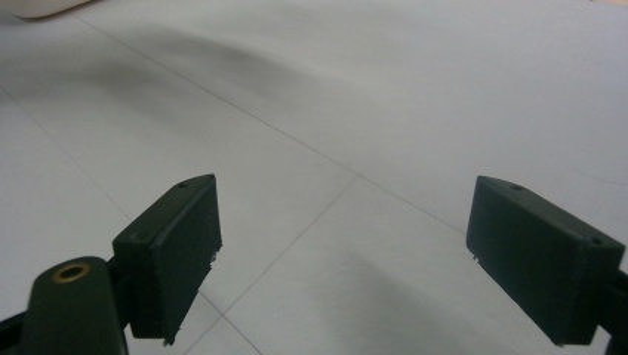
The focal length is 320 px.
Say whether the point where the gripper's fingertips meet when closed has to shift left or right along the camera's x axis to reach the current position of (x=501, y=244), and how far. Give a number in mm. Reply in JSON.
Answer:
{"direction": "right", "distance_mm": 34}

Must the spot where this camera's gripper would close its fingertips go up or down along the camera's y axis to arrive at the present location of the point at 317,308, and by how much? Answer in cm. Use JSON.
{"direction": "down", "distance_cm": 4.5}

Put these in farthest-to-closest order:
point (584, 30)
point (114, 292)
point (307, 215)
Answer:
point (584, 30)
point (307, 215)
point (114, 292)

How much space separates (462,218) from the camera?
0.151 m

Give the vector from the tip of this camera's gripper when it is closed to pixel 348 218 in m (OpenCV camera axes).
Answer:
(0.008, 0.013, 0.041)

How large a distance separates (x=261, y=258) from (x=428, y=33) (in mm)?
235

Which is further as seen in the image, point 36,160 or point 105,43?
point 105,43

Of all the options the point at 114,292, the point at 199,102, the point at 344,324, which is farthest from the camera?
the point at 199,102

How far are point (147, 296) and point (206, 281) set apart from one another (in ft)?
0.232

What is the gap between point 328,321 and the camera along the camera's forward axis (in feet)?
0.404

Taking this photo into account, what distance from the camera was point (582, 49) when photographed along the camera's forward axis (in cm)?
24.4

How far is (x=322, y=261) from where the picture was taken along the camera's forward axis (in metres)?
0.140

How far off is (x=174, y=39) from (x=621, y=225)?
330 mm

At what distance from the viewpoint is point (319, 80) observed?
23.0 centimetres

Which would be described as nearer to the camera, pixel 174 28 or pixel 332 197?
pixel 332 197

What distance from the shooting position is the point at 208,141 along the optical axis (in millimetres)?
193

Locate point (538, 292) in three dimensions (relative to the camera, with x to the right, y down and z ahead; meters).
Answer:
(0.045, 0.023, 0.065)

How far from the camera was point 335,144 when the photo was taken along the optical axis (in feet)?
0.614

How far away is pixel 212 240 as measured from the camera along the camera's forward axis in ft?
0.323

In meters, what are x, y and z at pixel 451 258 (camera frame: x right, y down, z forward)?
(0.059, 0.035, 0.138)

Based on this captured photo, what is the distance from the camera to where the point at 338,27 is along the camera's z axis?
28.3cm

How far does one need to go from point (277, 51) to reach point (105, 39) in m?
0.163

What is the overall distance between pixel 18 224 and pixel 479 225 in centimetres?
20.4

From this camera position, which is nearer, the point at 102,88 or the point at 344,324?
the point at 344,324

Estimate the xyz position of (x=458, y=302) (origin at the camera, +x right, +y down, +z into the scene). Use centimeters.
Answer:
(5.7, 4.9, 12.5)

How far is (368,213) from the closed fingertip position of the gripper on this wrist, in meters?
0.047

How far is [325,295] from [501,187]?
82mm
